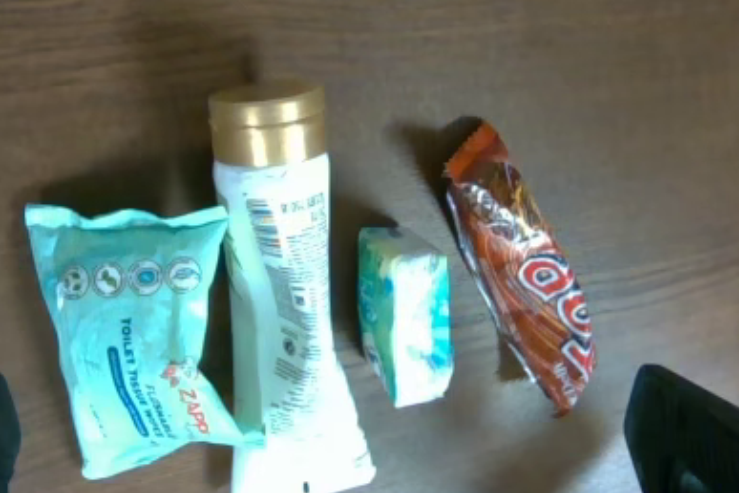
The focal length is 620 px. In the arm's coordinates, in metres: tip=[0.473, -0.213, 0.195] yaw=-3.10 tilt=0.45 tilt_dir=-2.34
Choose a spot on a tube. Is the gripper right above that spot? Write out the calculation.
Tube: pixel (310, 463)
Where the gripper would land: (177, 195)
Error right in the picture ≈ 0.057 m
Error up in the picture ≈ -0.134 m
Picture right, in the arm's axes = (cos(yaw), sin(yaw)) = (cos(-3.10), sin(-3.10)) = (-0.999, -0.042)
Picture up, in the arm's axes = (-sin(yaw), cos(yaw)) = (0.042, -0.999)
Move = error right · picture right + error up · picture up = 0.057 · (-0.999, -0.042) + (-0.134) · (0.042, -0.999) = (-0.063, 0.131) m
Goal = tip + move = (0.473, -0.213) + (-0.063, 0.131) = (0.410, -0.082) m
Length of the move = √((-0.063)² + 0.131²) = 0.145 m
Lined up (within 0.02 m)? 0.145 ≥ 0.02, so no
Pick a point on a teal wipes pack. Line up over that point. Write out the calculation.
Teal wipes pack: pixel (126, 262)
Where the gripper would land: (177, 195)
Error right in the picture ≈ -0.025 m
Error up in the picture ≈ -0.022 m
Picture right, in the arm's axes = (cos(yaw), sin(yaw)) = (cos(-3.10), sin(-3.10)) = (-0.999, -0.042)
Picture up, in the arm's axes = (-sin(yaw), cos(yaw)) = (0.042, -0.999)
Move = error right · picture right + error up · picture up = -0.025 · (-0.999, -0.042) + (-0.022) · (0.042, -0.999) = (0.024, 0.023) m
Goal = tip + move = (0.473, -0.213) + (0.024, 0.023) = (0.497, -0.190) m
Length of the move = √(0.024² + 0.023²) = 0.033 m
Already lined up (within 0.02 m)? 0.033 ≥ 0.02, so no
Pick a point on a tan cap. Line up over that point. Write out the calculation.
Tan cap: pixel (268, 115)
Where the gripper would land: (177, 195)
Error right in the picture ≈ 0.031 m
Error up in the picture ≈ 0.038 m
Picture right, in the arm's axes = (cos(yaw), sin(yaw)) = (cos(-3.10), sin(-3.10)) = (-0.999, -0.042)
Picture up, in the arm's axes = (-sin(yaw), cos(yaw)) = (0.042, -0.999)
Move = error right · picture right + error up · picture up = 0.031 · (-0.999, -0.042) + 0.038 · (0.042, -0.999) = (-0.029, -0.039) m
Goal = tip + move = (0.473, -0.213) + (-0.029, -0.039) = (0.444, -0.252) m
Length of the move = √((-0.029)² + (-0.039)²) = 0.049 m
Already lined up (within 0.02 m)? 0.049 ≥ 0.02, so no
